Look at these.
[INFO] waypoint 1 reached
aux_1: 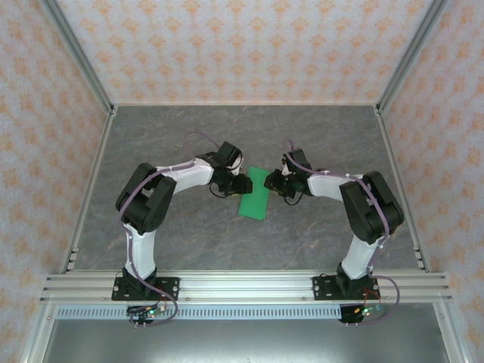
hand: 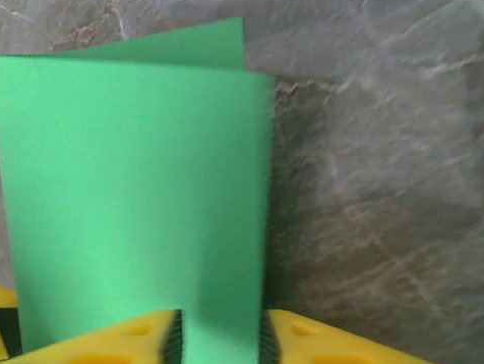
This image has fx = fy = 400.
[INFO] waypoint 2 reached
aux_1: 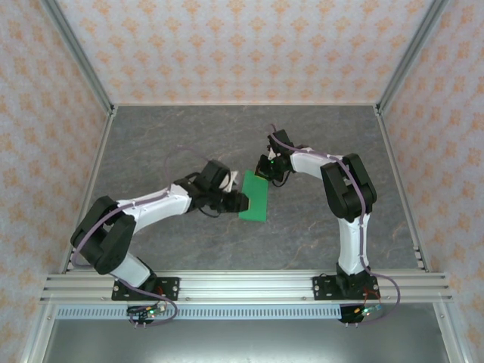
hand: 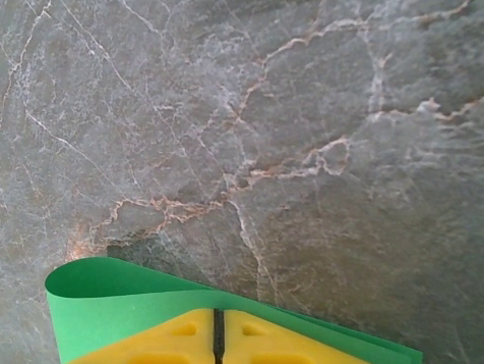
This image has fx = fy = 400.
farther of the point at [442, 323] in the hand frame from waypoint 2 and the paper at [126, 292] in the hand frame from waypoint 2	The paper at [126, 292] in the hand frame from waypoint 2
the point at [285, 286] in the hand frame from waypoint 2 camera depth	0.08m
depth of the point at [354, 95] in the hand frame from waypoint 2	0.07m
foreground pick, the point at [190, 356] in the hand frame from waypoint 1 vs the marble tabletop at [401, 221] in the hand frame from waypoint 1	The marble tabletop at [401, 221] in the hand frame from waypoint 1
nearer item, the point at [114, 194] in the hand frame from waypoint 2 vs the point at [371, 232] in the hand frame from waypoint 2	The point at [371, 232] in the hand frame from waypoint 2
